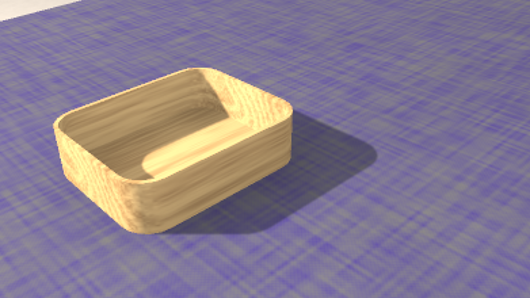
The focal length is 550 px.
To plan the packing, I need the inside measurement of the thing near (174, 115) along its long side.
0.116 m.

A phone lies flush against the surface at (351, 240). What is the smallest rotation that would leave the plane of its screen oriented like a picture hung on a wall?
90°.

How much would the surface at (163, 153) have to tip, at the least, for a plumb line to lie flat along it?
90°.

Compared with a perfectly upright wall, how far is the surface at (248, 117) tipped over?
1°.

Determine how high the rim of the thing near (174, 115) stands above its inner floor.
0.030 m.

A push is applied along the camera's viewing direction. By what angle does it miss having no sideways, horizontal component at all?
58°.

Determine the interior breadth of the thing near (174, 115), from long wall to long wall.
0.094 m.

